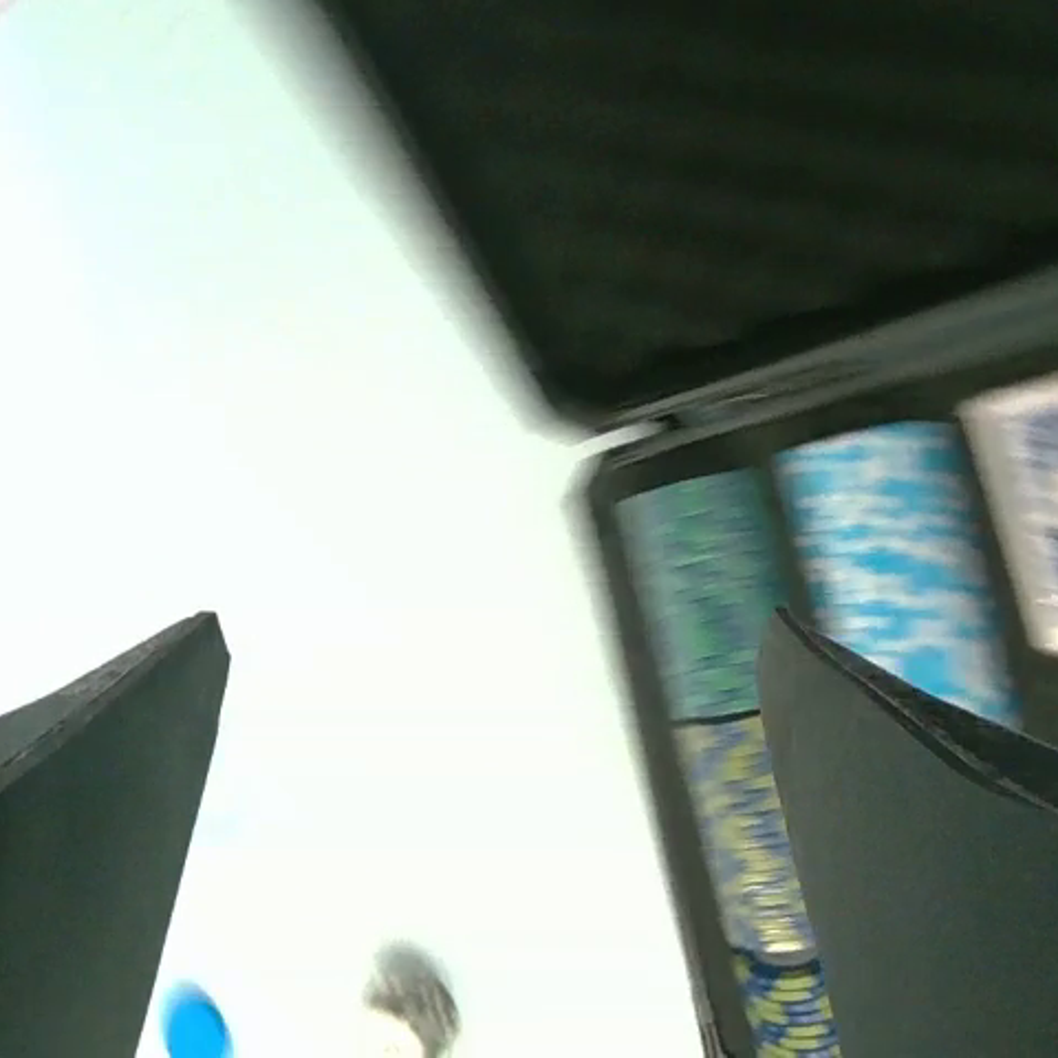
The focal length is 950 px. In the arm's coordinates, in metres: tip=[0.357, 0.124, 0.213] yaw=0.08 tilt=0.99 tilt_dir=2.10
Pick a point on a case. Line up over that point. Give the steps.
Case: pixel (823, 214)
Spot straight below the gripper: (762, 571)
Gap right in the image ≈ 0.017 m
Gap up in the image ≈ 0.095 m
Image right, in the arm's axes = (cos(yaw), sin(yaw)) = (cos(0.08), sin(0.08)) = (0.997, 0.080)
Image up, in the arm's axes = (-sin(yaw), cos(yaw)) = (-0.080, 0.997)
Move = gap right · image right + gap up · image up = 0.017 · (0.997, 0.080) + 0.095 · (-0.080, 0.997) = (0.009, 0.096) m
New position = tip + move = (0.357, 0.124) + (0.009, 0.096) = (0.366, 0.220) m
Length of the move = √(0.009² + 0.096²) = 0.096 m
Already lined up (within 0.02 m)? 0.096 ≥ 0.02, so no
